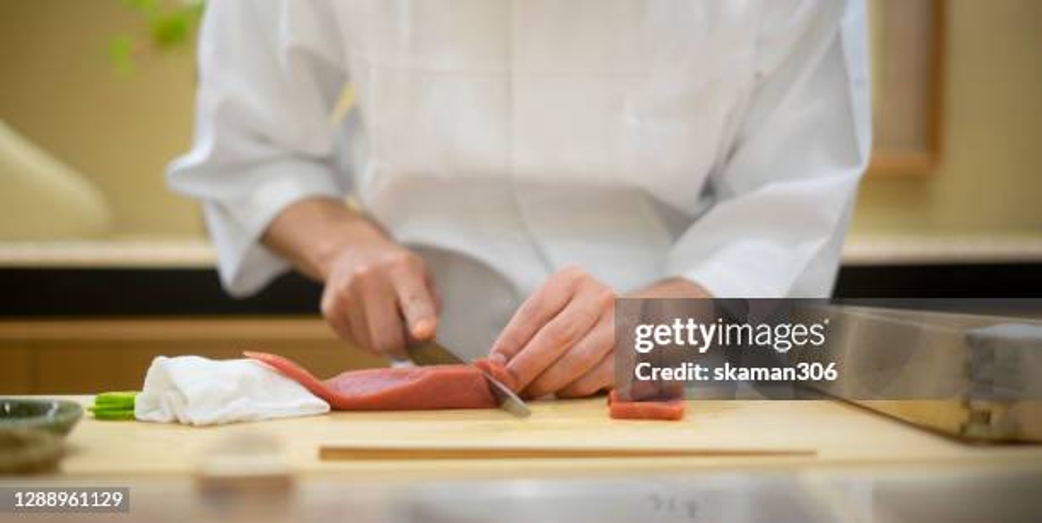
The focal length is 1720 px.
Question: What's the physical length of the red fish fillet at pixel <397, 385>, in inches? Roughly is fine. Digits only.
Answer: 8

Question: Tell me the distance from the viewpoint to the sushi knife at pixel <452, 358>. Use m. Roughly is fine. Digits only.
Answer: 1.35

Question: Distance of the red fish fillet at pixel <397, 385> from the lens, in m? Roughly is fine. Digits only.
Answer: 1.26

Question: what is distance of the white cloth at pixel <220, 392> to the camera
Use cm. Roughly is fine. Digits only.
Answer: 120

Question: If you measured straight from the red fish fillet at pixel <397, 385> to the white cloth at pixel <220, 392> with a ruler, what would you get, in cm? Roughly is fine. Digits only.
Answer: 13

